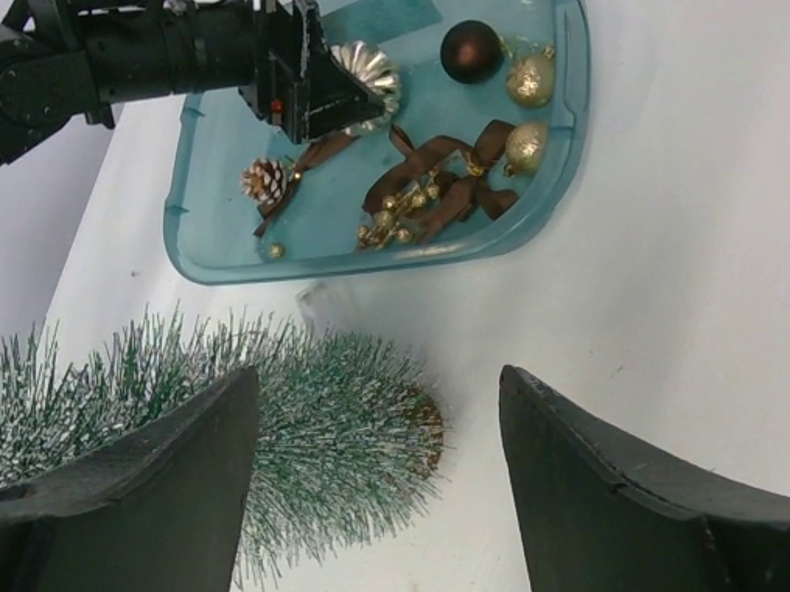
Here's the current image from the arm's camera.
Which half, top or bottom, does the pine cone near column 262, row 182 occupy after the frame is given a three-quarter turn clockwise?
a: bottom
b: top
a: bottom
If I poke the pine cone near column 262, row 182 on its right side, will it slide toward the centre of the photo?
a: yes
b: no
b: no
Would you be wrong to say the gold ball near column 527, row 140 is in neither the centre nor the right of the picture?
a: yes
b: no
a: yes
